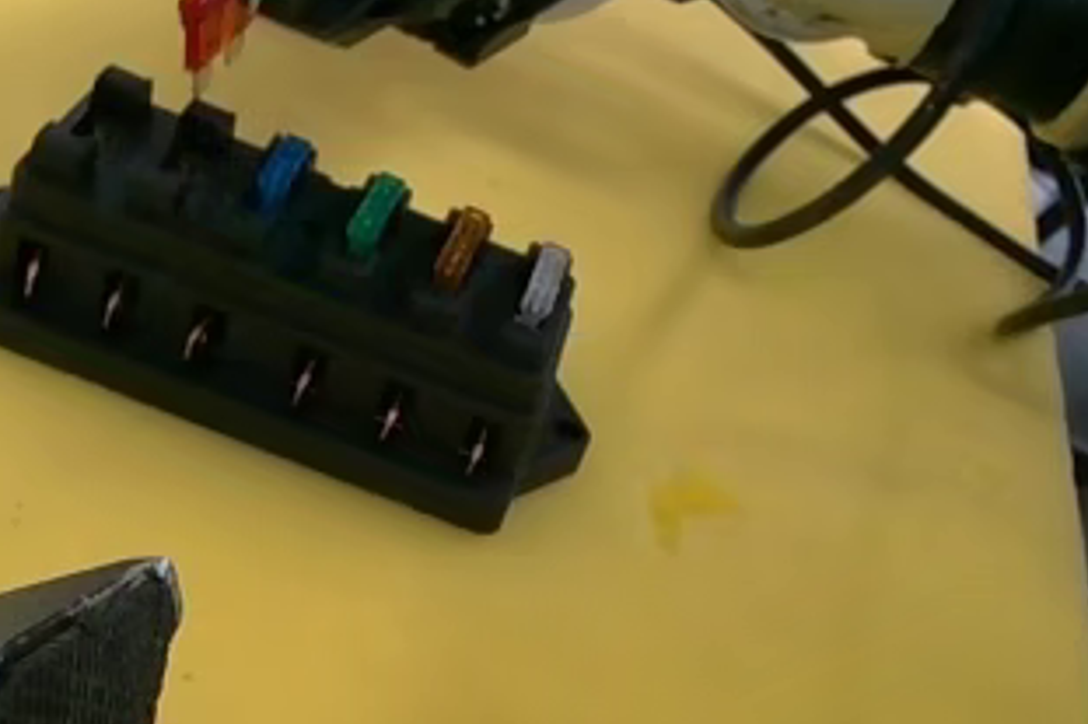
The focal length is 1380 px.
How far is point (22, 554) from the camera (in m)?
0.203
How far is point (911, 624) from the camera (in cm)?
25.6
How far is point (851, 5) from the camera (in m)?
0.340
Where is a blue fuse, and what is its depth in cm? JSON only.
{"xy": [285, 166], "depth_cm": 22.8}
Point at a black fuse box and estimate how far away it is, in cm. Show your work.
Location: (176, 264)
Endpoints: (9, 187), (574, 413)
Size in pixels = sqrt((574 - 9)^2 + (413 - 187)^2) = 609 px
Actual size ≈ 10.4 cm
Depth = focal length * actual size / size in pixels = 1380 * 10.4 / 609 = 23.6 cm
